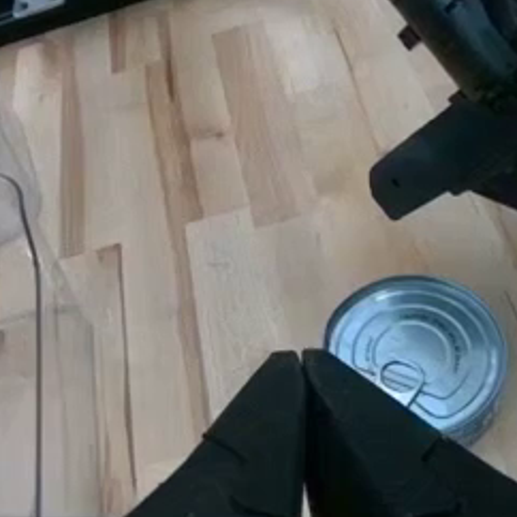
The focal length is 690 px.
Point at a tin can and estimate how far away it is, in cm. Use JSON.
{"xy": [415, 332], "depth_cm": 33.1}
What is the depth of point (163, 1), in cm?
61.9
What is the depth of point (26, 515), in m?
0.353
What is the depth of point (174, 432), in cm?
36.3
